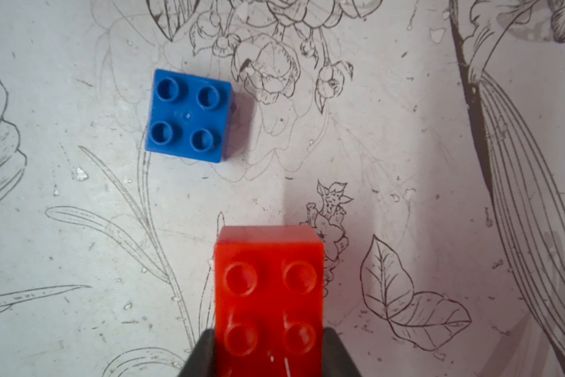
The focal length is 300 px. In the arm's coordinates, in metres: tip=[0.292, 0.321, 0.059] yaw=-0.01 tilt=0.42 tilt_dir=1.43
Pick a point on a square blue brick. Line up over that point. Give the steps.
Square blue brick: at (192, 100)
Where the gripper would land: (270, 346)
Error right in the image ≈ -0.031 m
Error up in the image ≈ 0.079 m
Image right, in the arm's axes = (cos(yaw), sin(yaw)) = (cos(-0.01), sin(-0.01)) = (1.000, -0.010)
Image up, in the arm's axes = (-sin(yaw), cos(yaw)) = (0.010, 1.000)
Move = error right · image right + error up · image up = -0.031 · (1.000, -0.010) + 0.079 · (0.010, 1.000) = (-0.030, 0.079) m
New position = tip + move = (0.292, 0.321) + (-0.030, 0.079) = (0.262, 0.400) m
Length of the move = √((-0.030)² + 0.079²) = 0.085 m
Lined up to begin with (within 0.02 m)? 0.085 ≥ 0.02, so no
